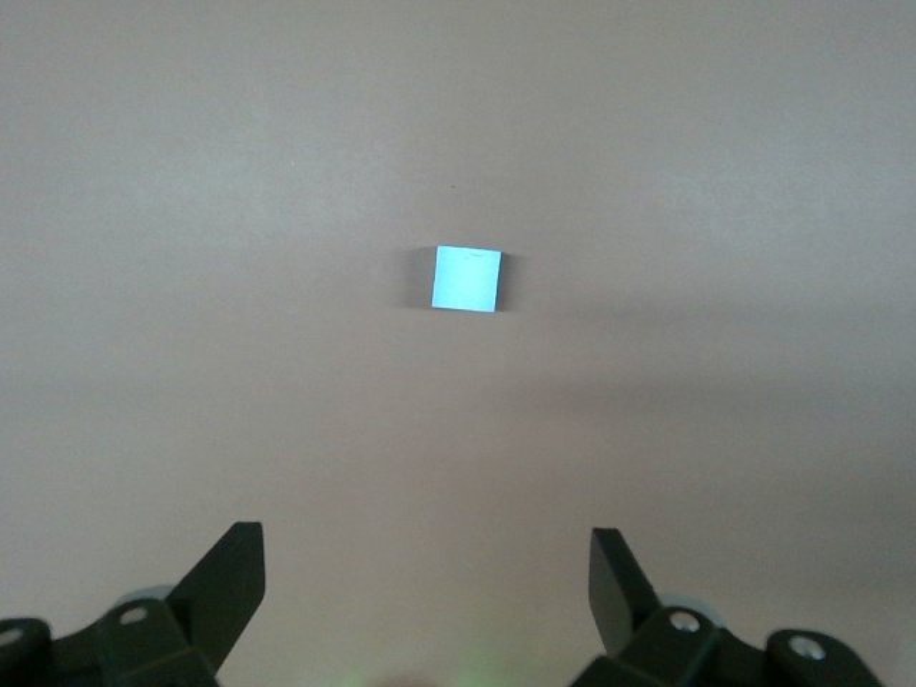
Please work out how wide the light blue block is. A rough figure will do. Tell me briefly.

About 6 centimeters, judging by the image.

